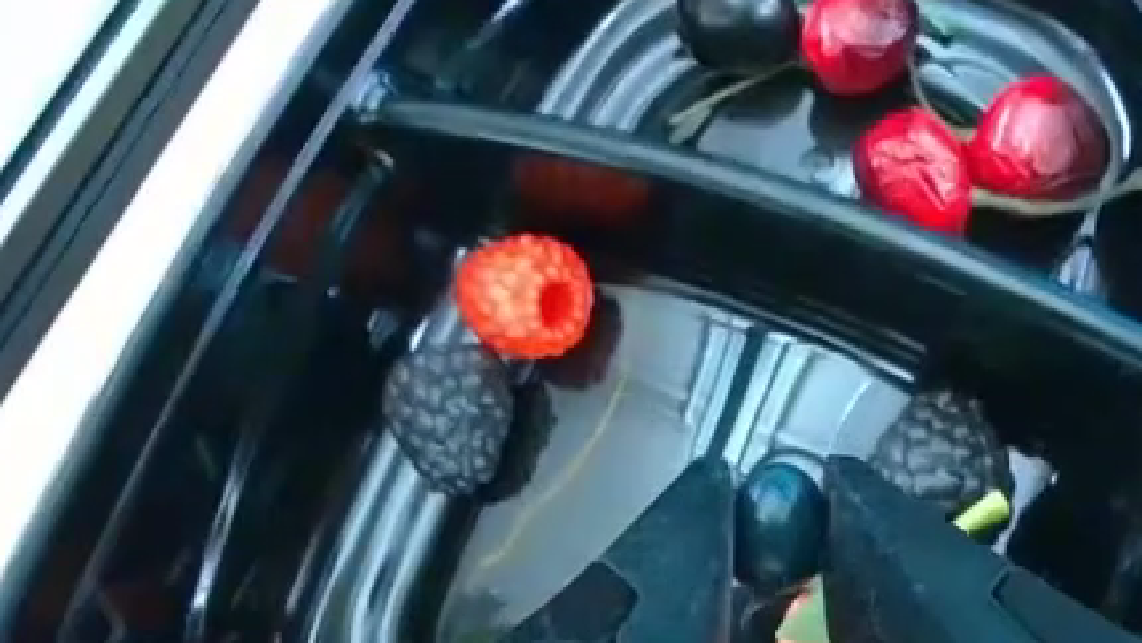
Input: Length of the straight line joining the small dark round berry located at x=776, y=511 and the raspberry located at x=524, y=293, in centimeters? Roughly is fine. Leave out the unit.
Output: 7
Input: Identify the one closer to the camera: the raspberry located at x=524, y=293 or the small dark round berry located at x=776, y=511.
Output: small dark round berry
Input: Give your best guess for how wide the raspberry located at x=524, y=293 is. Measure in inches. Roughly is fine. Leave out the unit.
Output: 1
